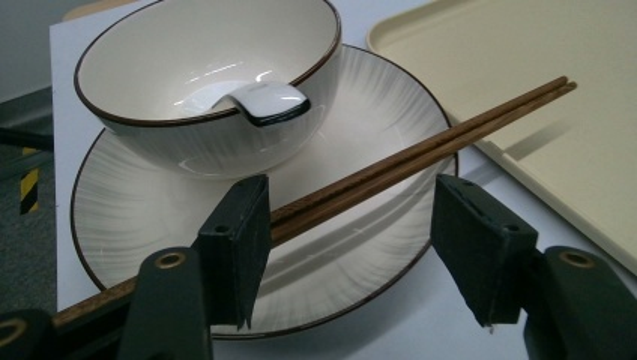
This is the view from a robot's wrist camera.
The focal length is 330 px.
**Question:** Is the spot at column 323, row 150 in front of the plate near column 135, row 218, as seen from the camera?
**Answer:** nope

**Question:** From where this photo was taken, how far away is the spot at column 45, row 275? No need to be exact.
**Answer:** 36 inches

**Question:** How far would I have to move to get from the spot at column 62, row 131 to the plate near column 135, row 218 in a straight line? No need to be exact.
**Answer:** 5 inches

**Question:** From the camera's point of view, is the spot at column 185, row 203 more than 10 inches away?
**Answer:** nope

